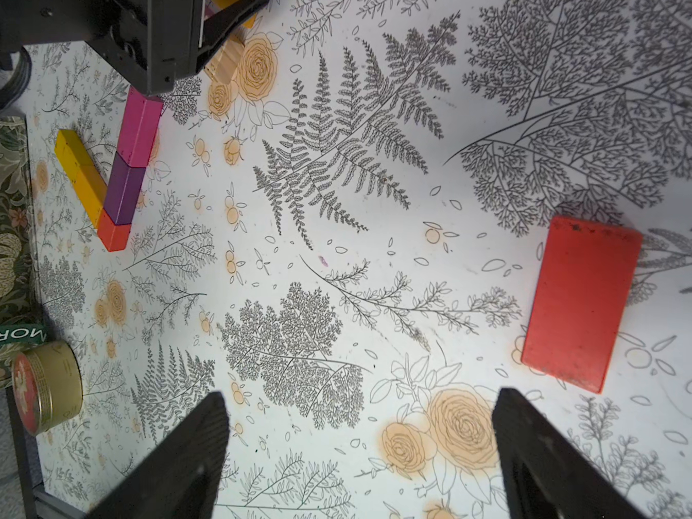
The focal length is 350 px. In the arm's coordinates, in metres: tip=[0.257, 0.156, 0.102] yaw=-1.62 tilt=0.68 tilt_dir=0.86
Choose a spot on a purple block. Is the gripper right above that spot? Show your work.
Purple block: pixel (125, 193)
Where the gripper would land: (460, 310)
Error right in the picture ≈ -0.302 m
Error up in the picture ≈ 0.051 m
Picture right, in the arm's axes = (cos(yaw), sin(yaw)) = (cos(-1.62), sin(-1.62)) = (-0.049, -0.999)
Picture up, in the arm's axes = (-sin(yaw), cos(yaw)) = (0.999, -0.049)
Move = error right · picture right + error up · picture up = -0.302 · (-0.049, -0.999) + 0.051 · (0.999, -0.049) = (0.066, 0.299) m
New position = tip + move = (0.257, 0.156) + (0.066, 0.299) = (0.323, 0.455) m
Distance to move = √(0.066² + 0.299²) = 0.306 m
Lined up (within 0.02 m)? 0.306 ≥ 0.02, so no
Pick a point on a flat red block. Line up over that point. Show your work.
Flat red block: pixel (582, 301)
Where the gripper would land: (460, 310)
Error right in the picture ≈ 0.051 m
Error up in the picture ≈ 0.017 m
Picture right, in the arm's axes = (cos(yaw), sin(yaw)) = (cos(-1.62), sin(-1.62)) = (-0.049, -0.999)
Picture up, in the arm's axes = (-sin(yaw), cos(yaw)) = (0.999, -0.049)
Move = error right · picture right + error up · picture up = 0.051 · (-0.049, -0.999) + 0.017 · (0.999, -0.049) = (0.014, -0.052) m
New position = tip + move = (0.257, 0.156) + (0.014, -0.052) = (0.271, 0.104) m
Distance to move = √(0.014² + (-0.052)²) = 0.054 m
Lined up before moving (within 0.02 m)? 0.054 ≥ 0.02, so no
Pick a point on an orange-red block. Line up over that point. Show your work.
Orange-red block: pixel (115, 234)
Where the gripper would land: (460, 310)
Error right in the picture ≈ -0.326 m
Error up in the picture ≈ 0.014 m
Picture right, in the arm's axes = (cos(yaw), sin(yaw)) = (cos(-1.62), sin(-1.62)) = (-0.049, -0.999)
Picture up, in the arm's axes = (-sin(yaw), cos(yaw)) = (0.999, -0.049)
Move = error right · picture right + error up · picture up = -0.326 · (-0.049, -0.999) + 0.014 · (0.999, -0.049) = (0.030, 0.325) m
New position = tip + move = (0.257, 0.156) + (0.030, 0.325) = (0.287, 0.481) m
Distance to move = √(0.030² + 0.325²) = 0.326 m
Lined up before moving (within 0.02 m)? 0.326 ≥ 0.02, so no
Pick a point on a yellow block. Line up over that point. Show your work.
Yellow block: pixel (81, 177)
Where the gripper would land: (460, 310)
Error right in the picture ≈ -0.388 m
Error up in the picture ≈ 0.065 m
Picture right, in the arm's axes = (cos(yaw), sin(yaw)) = (cos(-1.62), sin(-1.62)) = (-0.049, -0.999)
Picture up, in the arm's axes = (-sin(yaw), cos(yaw)) = (0.999, -0.049)
Move = error right · picture right + error up · picture up = -0.388 · (-0.049, -0.999) + 0.065 · (0.999, -0.049) = (0.084, 0.384) m
New position = tip + move = (0.257, 0.156) + (0.084, 0.384) = (0.341, 0.540) m
Distance to move = √(0.084² + 0.384²) = 0.393 m
Lined up before moving (within 0.02 m)? 0.393 ≥ 0.02, so no
